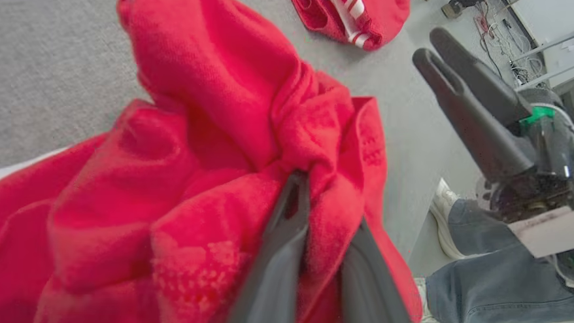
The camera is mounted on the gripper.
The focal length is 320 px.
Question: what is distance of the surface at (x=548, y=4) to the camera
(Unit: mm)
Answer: 2763 mm

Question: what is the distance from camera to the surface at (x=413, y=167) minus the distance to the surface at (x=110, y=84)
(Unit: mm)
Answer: 171 mm

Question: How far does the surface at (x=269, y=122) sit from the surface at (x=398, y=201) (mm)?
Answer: 231 mm

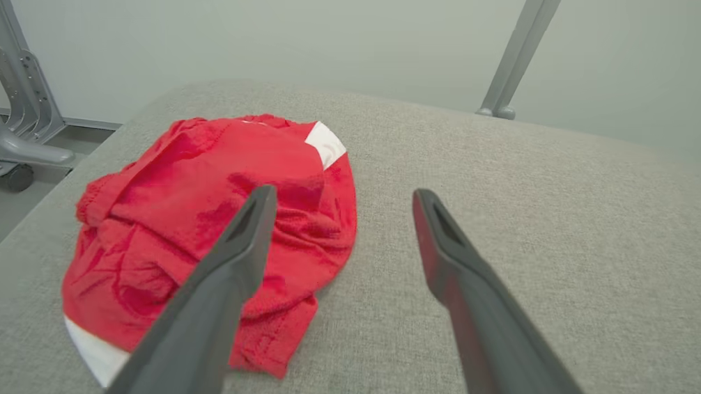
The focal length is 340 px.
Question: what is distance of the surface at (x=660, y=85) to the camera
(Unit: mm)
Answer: 696 mm

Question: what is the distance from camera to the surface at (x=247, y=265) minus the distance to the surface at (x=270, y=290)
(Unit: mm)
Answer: -85 mm

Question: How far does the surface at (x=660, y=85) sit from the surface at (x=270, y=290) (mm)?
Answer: 899 mm

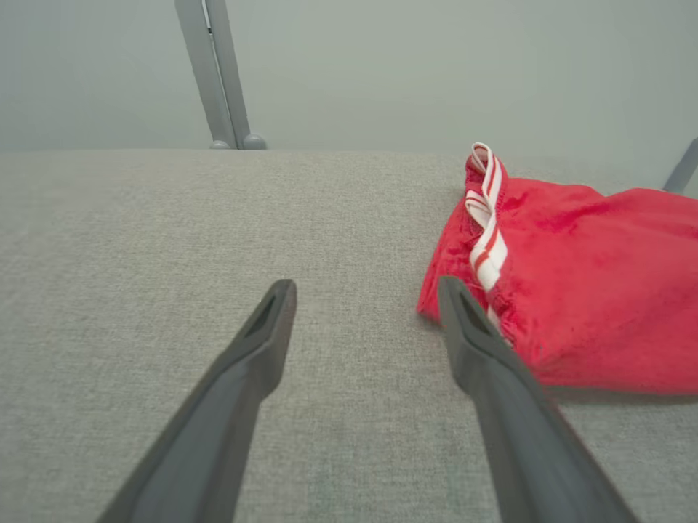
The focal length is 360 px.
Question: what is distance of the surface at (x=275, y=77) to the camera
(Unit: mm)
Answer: 601 mm

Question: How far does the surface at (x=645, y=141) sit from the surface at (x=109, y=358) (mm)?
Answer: 916 mm

